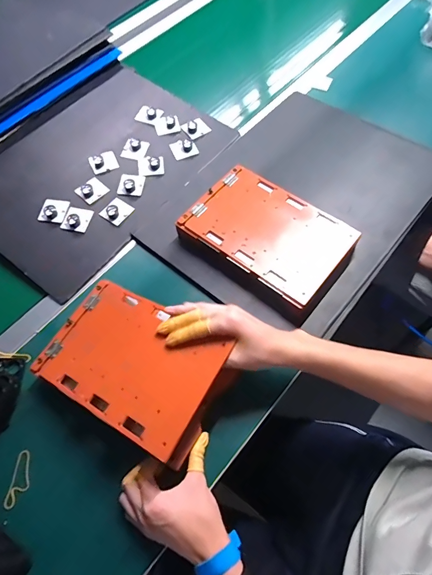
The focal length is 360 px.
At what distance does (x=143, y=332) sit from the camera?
49.2 centimetres

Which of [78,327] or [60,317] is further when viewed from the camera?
[60,317]

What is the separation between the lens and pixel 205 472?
445 millimetres

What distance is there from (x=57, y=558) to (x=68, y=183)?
22.88 inches

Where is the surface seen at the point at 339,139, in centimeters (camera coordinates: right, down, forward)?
(23.6, -28.3, 69.7)

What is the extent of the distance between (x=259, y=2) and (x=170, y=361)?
1.34 meters

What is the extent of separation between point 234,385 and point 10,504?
31.8cm

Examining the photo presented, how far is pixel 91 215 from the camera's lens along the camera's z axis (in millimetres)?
653

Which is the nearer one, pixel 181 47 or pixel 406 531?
pixel 406 531

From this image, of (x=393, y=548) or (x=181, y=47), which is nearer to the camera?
(x=393, y=548)

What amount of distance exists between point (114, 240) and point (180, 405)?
33.9 centimetres

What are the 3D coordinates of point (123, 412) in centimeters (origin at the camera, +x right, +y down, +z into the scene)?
(-10.9, 14.9, 43.2)

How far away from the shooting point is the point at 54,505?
0.47 m

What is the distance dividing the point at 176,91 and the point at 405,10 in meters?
0.92

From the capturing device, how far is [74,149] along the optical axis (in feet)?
2.39

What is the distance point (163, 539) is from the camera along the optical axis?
0.41 meters

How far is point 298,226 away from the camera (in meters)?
0.58

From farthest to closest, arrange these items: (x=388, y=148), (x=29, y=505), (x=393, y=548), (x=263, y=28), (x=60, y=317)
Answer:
(x=263, y=28), (x=388, y=148), (x=60, y=317), (x=29, y=505), (x=393, y=548)

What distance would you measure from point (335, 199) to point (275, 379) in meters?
0.34

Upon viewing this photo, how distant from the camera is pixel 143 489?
0.42 metres

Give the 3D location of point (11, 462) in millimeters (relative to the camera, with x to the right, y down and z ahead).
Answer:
(-272, 232, 484)

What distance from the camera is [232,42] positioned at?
1353 millimetres

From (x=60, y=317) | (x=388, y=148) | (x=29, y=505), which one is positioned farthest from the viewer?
(x=388, y=148)
